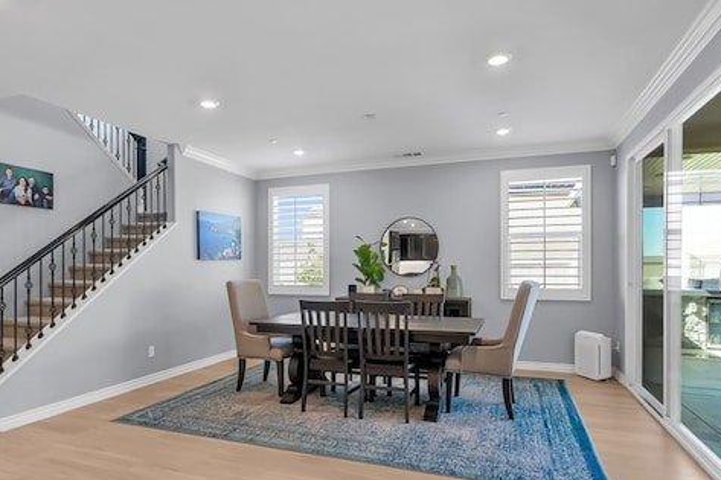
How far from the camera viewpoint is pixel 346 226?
257 inches

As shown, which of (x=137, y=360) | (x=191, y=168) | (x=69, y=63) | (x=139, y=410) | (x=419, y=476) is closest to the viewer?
(x=419, y=476)

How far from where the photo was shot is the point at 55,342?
153 inches

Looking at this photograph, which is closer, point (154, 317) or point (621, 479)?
point (621, 479)

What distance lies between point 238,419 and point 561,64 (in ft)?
11.8

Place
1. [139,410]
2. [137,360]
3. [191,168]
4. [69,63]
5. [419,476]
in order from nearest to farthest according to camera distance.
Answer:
[419,476] → [69,63] → [139,410] → [137,360] → [191,168]

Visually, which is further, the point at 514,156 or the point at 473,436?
the point at 514,156

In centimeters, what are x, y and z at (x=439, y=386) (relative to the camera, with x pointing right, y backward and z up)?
(66, -390, -122)

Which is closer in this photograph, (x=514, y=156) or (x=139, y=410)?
(x=139, y=410)

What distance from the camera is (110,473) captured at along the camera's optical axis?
8.86ft

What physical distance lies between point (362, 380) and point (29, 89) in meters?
3.48

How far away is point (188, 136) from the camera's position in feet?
16.9

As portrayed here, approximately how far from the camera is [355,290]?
19.6 feet

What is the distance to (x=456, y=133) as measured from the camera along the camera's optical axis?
16.9 ft

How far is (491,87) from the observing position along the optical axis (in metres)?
3.86

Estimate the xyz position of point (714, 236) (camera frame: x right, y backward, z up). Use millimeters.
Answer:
(2122, -2942, 12)

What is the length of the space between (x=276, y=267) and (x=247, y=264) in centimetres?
42

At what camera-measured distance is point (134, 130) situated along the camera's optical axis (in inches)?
192

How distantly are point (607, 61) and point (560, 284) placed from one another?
9.39 feet

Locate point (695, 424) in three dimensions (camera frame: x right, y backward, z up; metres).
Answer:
(2.26, -3.23, -1.25)

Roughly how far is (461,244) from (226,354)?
3420mm

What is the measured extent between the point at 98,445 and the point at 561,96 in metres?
4.46

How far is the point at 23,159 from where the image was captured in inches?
187
